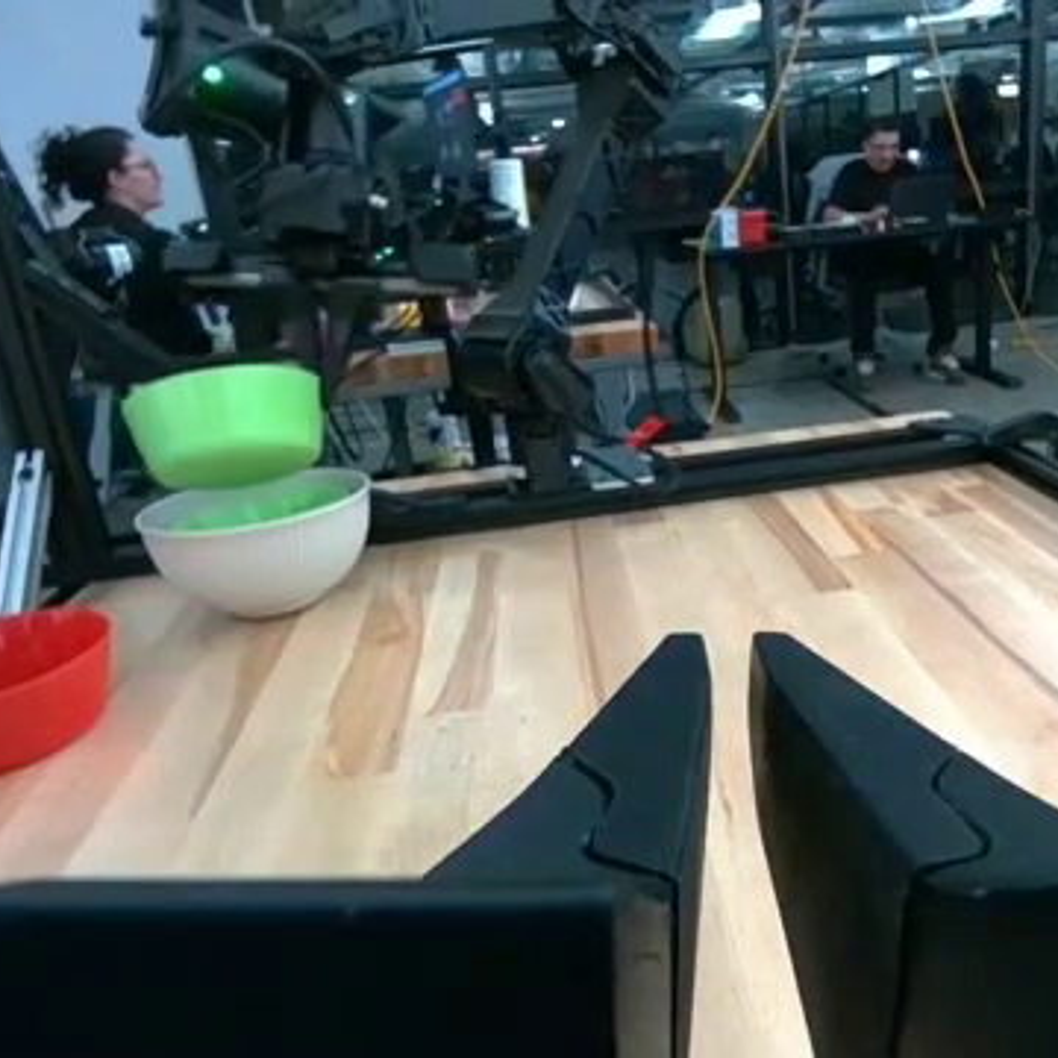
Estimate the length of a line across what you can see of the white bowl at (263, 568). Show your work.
True size: about 13.0 cm
Edge pixels: (155, 567), (366, 529)
Size in pixels = sqrt((366 - 155)^2 + (567 - 529)^2) = 214 px
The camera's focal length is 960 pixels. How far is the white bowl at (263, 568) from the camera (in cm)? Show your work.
Depth = focal length * true size / size in pixels = 960 * 13.0 / 214 = 58.3 cm
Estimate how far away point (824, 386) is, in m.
3.977
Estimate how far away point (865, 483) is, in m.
0.751
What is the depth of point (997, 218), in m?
3.677
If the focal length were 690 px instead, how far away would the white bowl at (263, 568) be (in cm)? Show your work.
Depth = focal length * true size / size in pixels = 690 * 13.0 / 214 = 41.9 cm
